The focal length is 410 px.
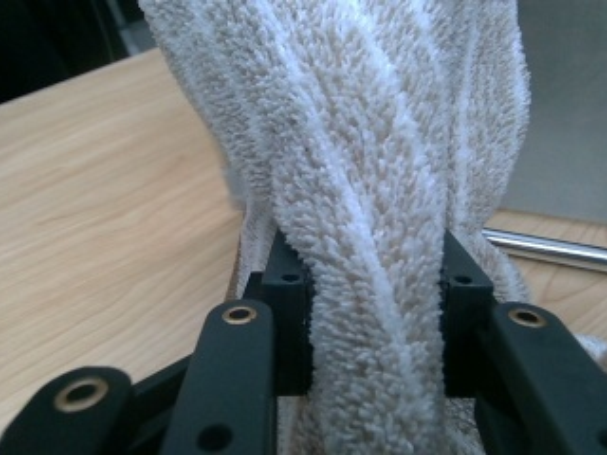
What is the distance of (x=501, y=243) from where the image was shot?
0.598 feet

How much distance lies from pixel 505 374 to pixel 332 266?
0.034 metres

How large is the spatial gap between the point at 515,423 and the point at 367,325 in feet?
0.091

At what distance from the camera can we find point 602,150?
218 mm

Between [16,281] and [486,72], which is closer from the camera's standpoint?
[486,72]

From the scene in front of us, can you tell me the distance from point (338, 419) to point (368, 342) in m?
0.015

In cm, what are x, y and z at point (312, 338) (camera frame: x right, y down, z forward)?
(0.2, 2.1, 7.9)

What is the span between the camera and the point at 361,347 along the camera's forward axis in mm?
74

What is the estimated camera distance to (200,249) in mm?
217

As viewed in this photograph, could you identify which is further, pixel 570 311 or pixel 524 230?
pixel 524 230

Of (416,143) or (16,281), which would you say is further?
(16,281)

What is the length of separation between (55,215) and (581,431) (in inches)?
11.29

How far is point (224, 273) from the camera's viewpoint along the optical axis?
202mm

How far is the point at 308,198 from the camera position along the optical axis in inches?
3.24

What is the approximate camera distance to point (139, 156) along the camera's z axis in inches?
11.66

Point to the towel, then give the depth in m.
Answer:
(363,171), 0.080 m

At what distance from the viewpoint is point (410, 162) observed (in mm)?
79

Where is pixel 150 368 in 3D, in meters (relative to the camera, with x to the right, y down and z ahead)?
(-0.063, 0.058, 0.171)
